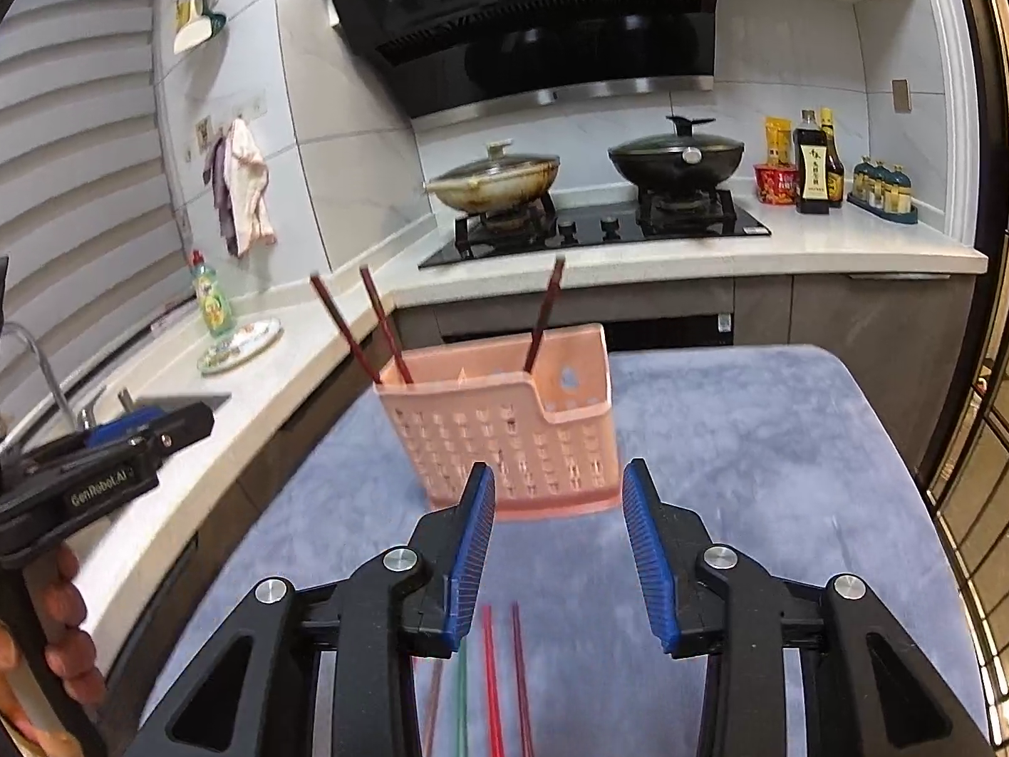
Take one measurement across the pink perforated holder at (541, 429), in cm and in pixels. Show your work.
Physical size ≈ 15.2 cm
Opposite edges: (488, 339), (508, 511)
Size in pixels = sqrt((508 - 488)^2 + (511 - 339)^2) = 173 px
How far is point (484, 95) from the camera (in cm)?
108.0
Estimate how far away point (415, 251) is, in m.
1.110
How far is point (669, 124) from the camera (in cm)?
112.9
